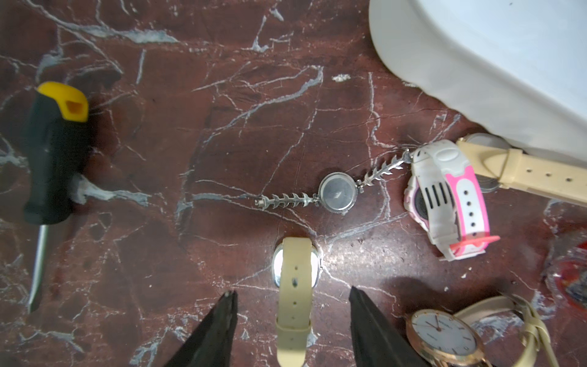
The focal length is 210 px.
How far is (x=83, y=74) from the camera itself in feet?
0.459

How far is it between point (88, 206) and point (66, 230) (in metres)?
0.026

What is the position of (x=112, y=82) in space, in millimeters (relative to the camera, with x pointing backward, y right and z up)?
(-140, -123, 64)

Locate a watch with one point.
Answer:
(294,260)

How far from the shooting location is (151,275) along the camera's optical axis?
156 millimetres

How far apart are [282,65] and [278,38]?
16 millimetres

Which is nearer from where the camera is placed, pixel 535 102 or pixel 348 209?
pixel 535 102

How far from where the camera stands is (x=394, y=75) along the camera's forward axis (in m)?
0.134

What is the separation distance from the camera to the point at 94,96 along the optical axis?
5.57 inches

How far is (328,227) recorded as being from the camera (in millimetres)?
148

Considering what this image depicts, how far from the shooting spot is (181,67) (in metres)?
0.137

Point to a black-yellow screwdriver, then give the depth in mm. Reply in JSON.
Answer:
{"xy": [53, 152], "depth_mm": 126}

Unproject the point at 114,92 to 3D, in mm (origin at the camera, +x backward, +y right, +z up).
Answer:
(-141, -122, 58)

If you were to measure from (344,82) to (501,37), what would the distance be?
0.097 m

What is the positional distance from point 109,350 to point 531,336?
297 millimetres

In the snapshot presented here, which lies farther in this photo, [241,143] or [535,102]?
[241,143]

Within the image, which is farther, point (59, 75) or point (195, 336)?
point (59, 75)

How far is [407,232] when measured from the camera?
14.6cm

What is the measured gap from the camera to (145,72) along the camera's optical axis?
13.8 cm
